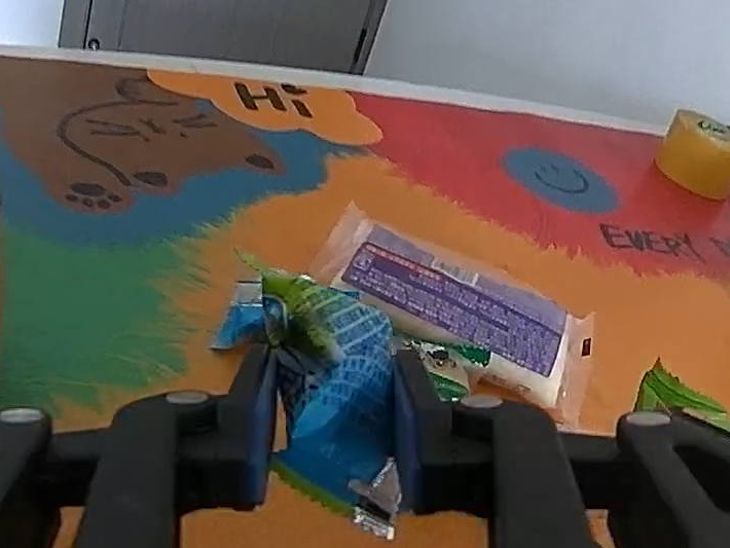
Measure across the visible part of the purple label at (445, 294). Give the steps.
Actual span ≈ 10.3 cm
Edges: (353, 255), (560, 344)
Span in pixels = sqrt((560 - 353)^2 + (344 - 255)^2) = 225 px
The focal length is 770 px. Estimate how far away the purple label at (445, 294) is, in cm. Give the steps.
Depth = focal length * actual span / span in pixels = 770 * 10.3 / 225 = 35.2 cm
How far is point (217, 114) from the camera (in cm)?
49.1
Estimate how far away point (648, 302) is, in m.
0.435
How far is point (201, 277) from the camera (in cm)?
34.8
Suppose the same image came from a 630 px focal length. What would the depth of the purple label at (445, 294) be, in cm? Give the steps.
Depth = focal length * actual span / span in pixels = 630 * 10.3 / 225 = 28.8 cm
